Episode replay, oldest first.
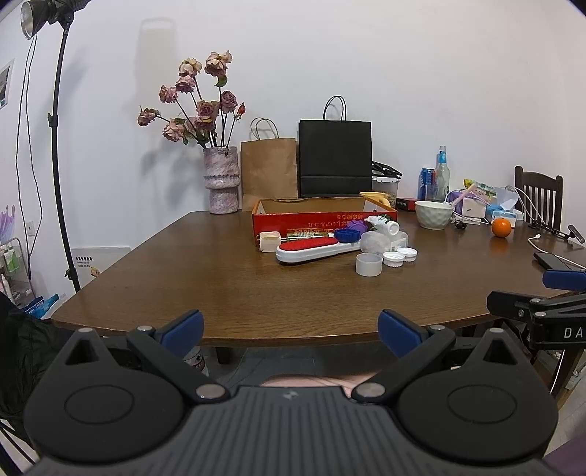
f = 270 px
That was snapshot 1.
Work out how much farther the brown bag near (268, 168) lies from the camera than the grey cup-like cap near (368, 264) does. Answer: Around 52.7 cm.
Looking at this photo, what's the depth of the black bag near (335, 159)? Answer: Around 90.7 cm.
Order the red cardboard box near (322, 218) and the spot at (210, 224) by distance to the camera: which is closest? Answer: The red cardboard box near (322, 218).
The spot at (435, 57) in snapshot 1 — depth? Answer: Around 85.3 cm.
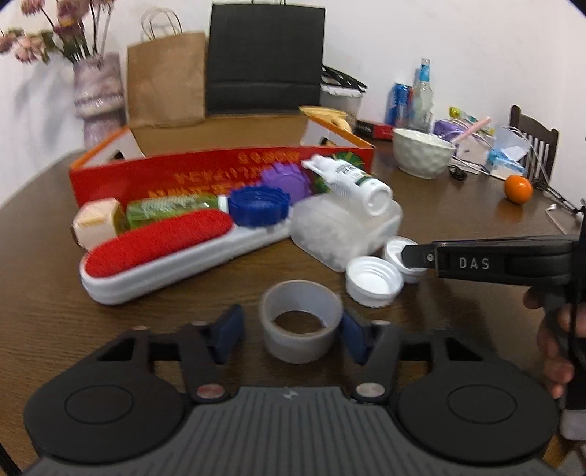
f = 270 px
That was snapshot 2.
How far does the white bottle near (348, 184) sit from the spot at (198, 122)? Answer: Around 34.7 cm.
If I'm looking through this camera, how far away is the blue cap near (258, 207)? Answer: Around 21.4 cm.
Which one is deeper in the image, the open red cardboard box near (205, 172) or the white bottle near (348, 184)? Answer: The open red cardboard box.
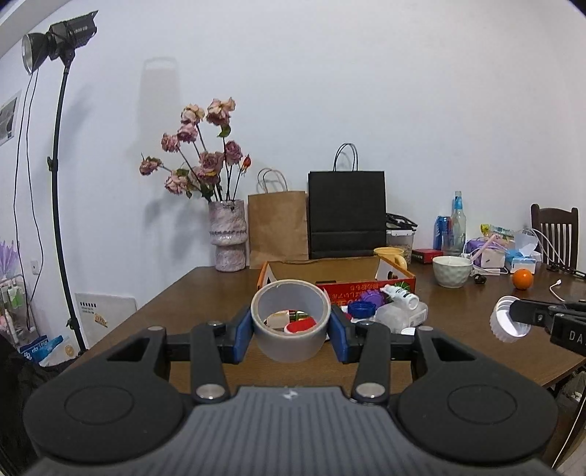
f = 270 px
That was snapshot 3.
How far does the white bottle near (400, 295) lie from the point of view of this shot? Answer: Around 46.0 cm.
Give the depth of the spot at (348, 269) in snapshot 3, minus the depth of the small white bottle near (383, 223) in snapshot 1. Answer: 26.1 cm.
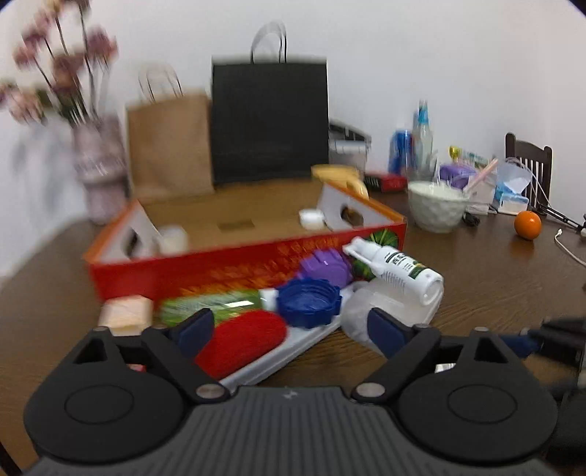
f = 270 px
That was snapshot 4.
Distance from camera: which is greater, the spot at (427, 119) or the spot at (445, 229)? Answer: The spot at (427, 119).
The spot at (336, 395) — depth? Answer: Around 5.8 cm.
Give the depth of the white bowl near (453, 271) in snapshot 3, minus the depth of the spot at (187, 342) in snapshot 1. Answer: 50.4 cm.
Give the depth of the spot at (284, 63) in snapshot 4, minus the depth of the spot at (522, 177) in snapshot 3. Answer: -42.1 cm.
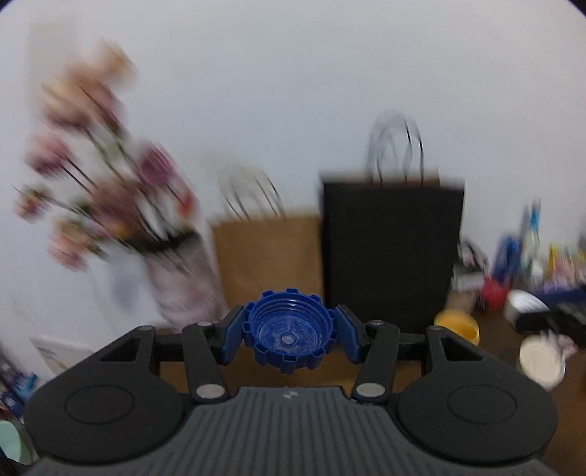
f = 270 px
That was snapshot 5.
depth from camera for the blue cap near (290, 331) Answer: Around 14.4 cm.
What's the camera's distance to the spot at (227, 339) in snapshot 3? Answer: Around 10.7 cm.
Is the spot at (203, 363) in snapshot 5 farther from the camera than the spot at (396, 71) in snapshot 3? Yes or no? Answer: No.
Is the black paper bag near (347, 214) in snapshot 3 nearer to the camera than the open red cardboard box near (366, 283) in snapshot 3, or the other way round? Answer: The open red cardboard box.
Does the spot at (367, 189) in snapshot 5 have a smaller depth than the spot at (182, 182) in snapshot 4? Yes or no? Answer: Yes.
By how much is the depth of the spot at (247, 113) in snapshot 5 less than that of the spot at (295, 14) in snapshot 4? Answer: 7.2 cm.
